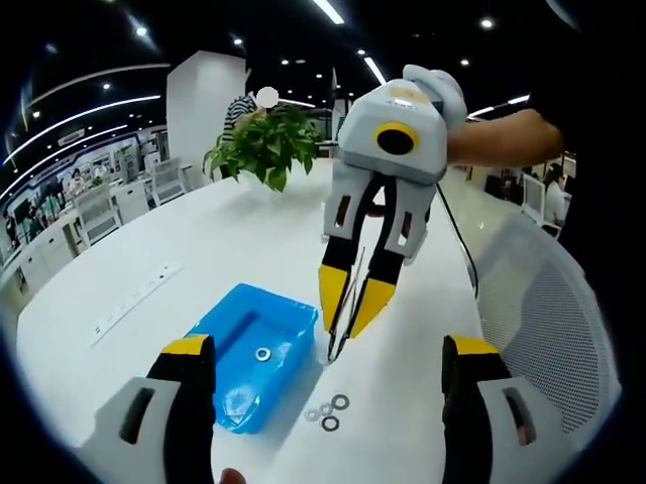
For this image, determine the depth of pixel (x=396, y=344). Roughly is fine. That's 25 centimeters.
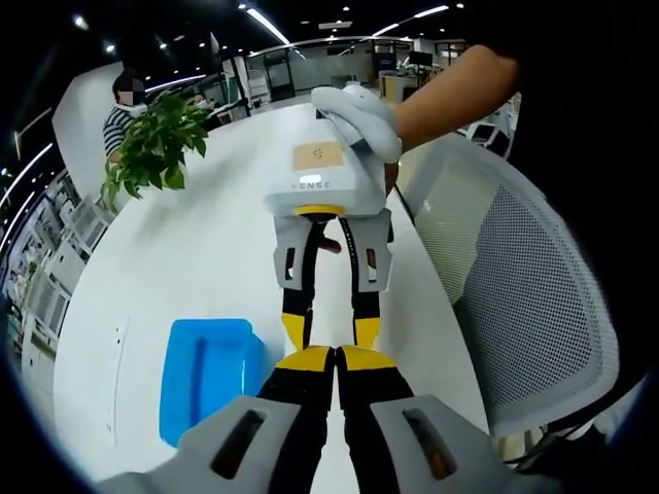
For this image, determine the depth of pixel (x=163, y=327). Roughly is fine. That's 26 centimeters.
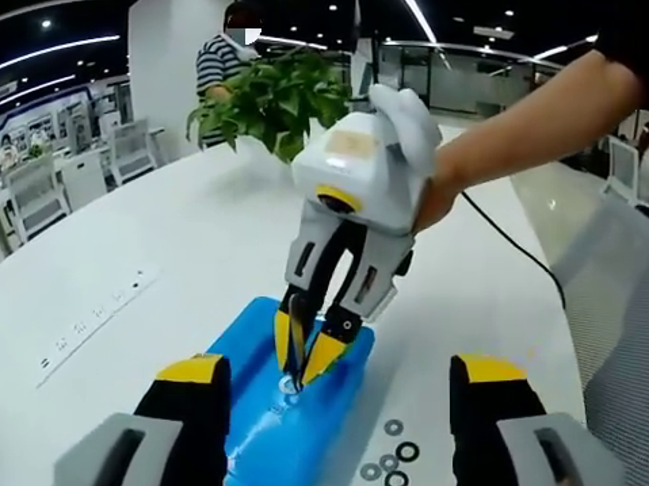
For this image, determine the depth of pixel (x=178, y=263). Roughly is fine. That's 42 centimeters.
